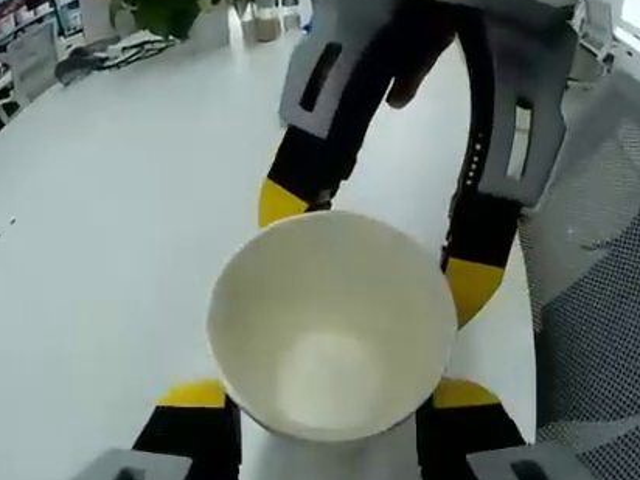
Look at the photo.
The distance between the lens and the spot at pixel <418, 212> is 27.9 cm.
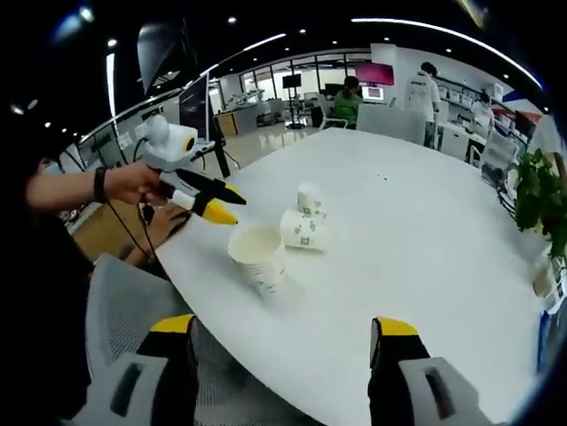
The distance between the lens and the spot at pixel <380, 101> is 208.4 cm.
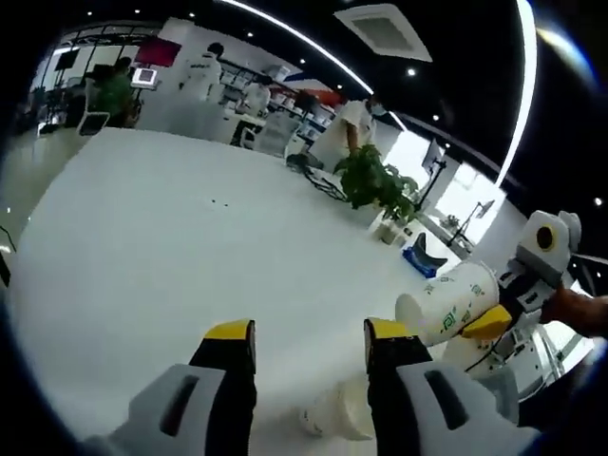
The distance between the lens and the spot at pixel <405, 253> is 75.6 cm.
